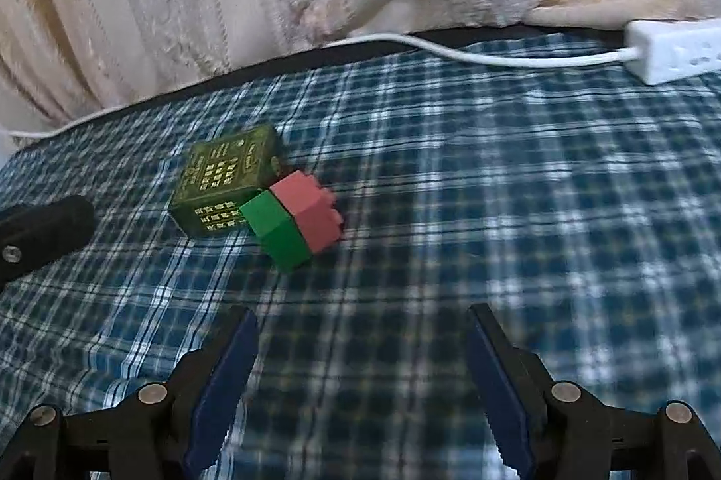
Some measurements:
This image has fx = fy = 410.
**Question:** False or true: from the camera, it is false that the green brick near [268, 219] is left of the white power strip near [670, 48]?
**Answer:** False

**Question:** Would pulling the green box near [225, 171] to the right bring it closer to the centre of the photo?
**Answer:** Yes

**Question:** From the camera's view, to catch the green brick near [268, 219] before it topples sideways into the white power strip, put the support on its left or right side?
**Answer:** Right

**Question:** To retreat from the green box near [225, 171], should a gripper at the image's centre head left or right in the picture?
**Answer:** Right

